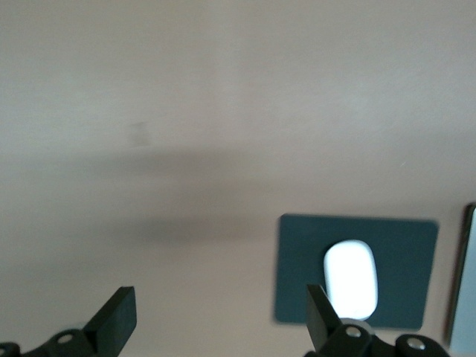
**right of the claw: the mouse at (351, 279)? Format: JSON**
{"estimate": true}

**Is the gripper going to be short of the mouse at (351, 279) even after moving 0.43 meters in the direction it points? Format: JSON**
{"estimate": false}

